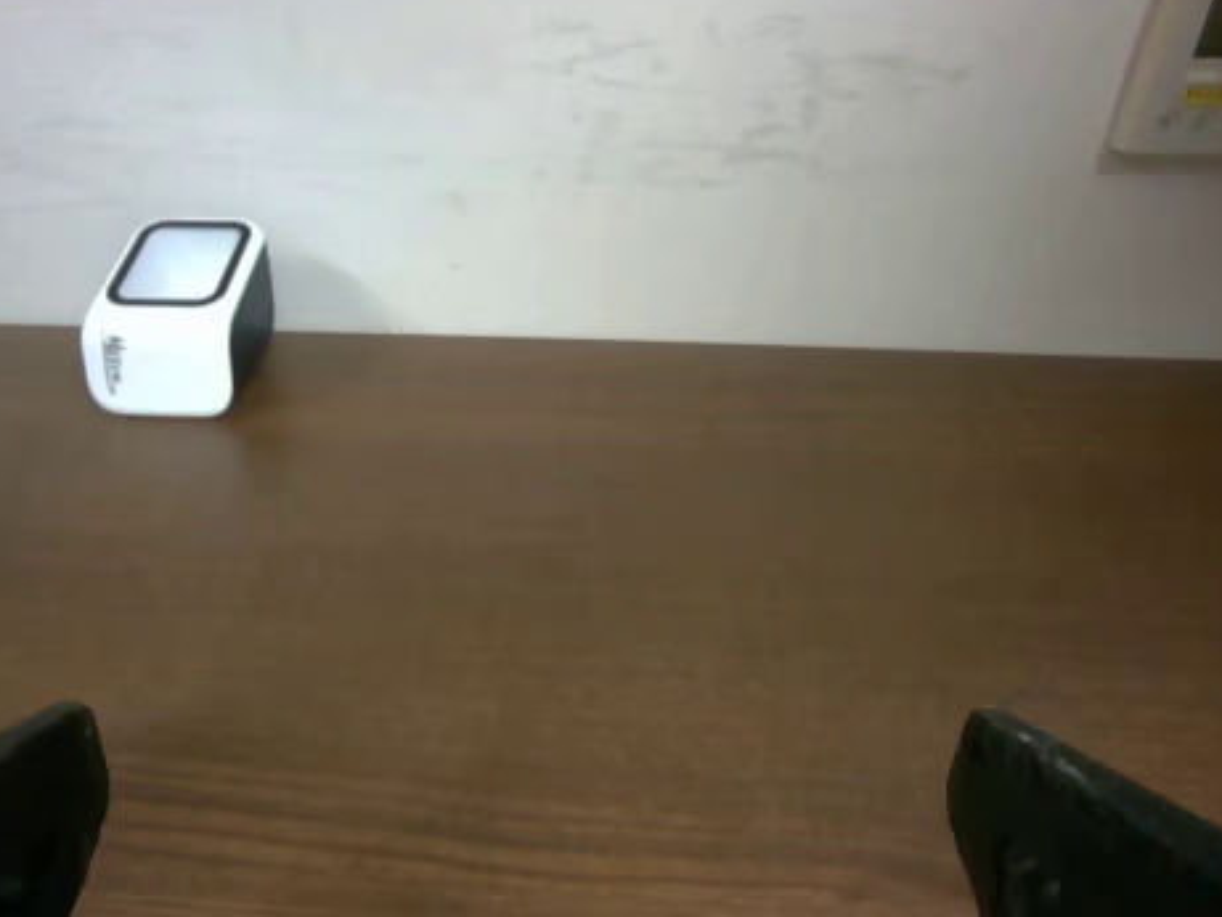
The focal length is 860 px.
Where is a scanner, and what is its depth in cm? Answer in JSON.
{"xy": [178, 319], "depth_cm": 49.9}
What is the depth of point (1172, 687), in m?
0.335
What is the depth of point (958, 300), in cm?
60.3
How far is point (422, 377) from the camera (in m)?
0.576
